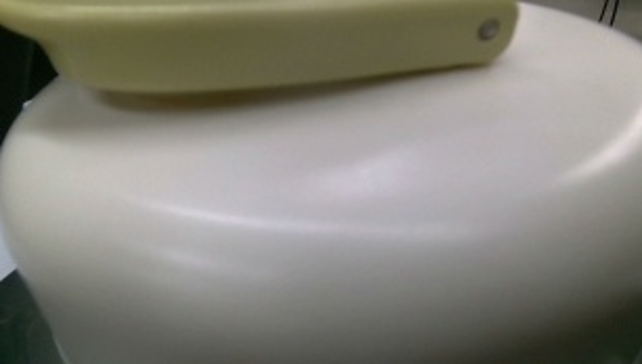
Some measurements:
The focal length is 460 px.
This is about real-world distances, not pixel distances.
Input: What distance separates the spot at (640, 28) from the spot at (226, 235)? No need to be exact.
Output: 1357 mm
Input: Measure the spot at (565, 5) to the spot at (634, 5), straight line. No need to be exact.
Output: 138 mm
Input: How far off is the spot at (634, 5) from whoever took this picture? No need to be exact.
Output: 1108 mm
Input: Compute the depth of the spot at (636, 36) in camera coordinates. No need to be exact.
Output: 1132 mm
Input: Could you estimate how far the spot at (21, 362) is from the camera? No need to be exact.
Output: 60 mm
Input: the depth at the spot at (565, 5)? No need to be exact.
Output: 1174 mm
